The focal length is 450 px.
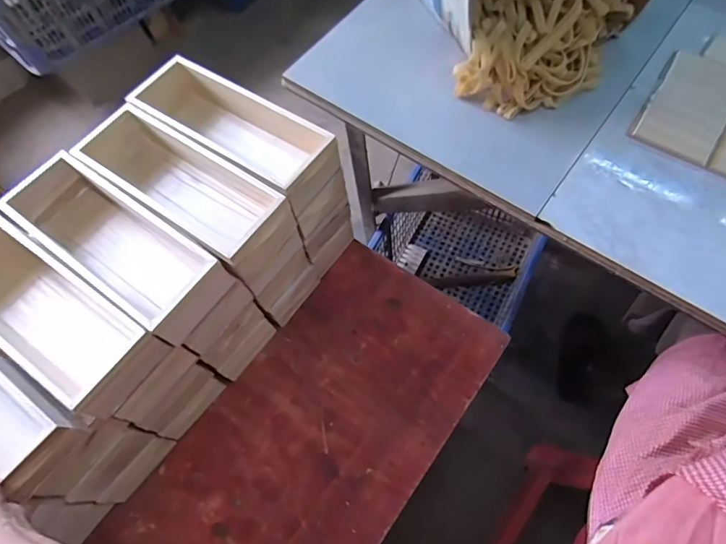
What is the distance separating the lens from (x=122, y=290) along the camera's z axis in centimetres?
56.6

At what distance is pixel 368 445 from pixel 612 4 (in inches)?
26.70

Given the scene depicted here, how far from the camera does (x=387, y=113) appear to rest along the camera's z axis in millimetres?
587

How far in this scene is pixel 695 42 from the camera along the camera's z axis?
24.17 inches

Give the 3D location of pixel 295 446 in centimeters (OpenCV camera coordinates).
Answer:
(-9.8, 25.6, 64.7)

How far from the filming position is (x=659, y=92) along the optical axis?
55.5 cm

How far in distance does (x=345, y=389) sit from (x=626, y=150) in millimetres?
500

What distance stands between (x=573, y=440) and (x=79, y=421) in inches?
38.08

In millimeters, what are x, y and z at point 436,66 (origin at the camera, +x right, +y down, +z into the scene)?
(101, -280, 616)

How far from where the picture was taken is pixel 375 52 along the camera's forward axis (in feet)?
2.047

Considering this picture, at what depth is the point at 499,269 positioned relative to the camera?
3.977 ft

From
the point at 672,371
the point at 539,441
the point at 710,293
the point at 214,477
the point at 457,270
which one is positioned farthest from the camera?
the point at 457,270

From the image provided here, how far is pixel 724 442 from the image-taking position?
44.2 centimetres

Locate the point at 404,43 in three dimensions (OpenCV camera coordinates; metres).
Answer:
(0.059, -0.316, 0.633)

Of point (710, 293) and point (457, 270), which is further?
point (457, 270)

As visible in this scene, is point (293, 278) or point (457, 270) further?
point (457, 270)

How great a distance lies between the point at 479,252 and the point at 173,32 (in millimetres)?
1348

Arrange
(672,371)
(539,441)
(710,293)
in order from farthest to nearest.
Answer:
(539,441) > (672,371) > (710,293)

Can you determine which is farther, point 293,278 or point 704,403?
point 293,278

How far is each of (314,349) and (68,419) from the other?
1.095ft

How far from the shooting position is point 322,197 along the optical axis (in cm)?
63.2

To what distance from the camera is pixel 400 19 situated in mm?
666

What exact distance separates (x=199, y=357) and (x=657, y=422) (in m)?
0.561
